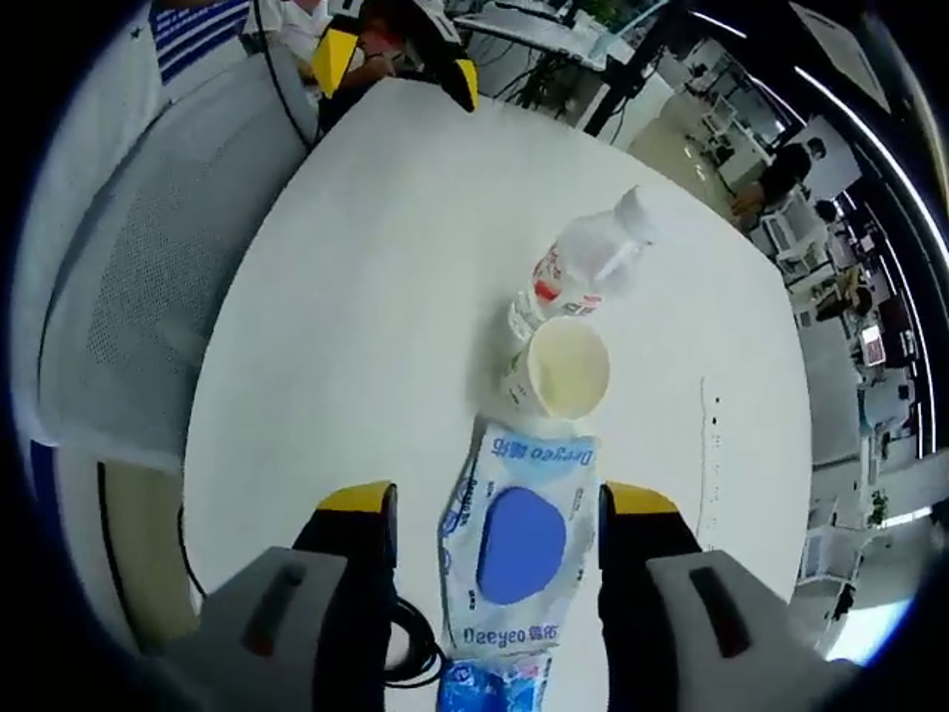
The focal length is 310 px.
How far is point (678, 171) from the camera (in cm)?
225.4
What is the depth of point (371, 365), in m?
0.246
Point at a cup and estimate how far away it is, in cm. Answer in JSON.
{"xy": [558, 370], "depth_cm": 21.0}
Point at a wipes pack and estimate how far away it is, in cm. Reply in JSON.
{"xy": [516, 546], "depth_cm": 21.9}
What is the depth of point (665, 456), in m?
0.303
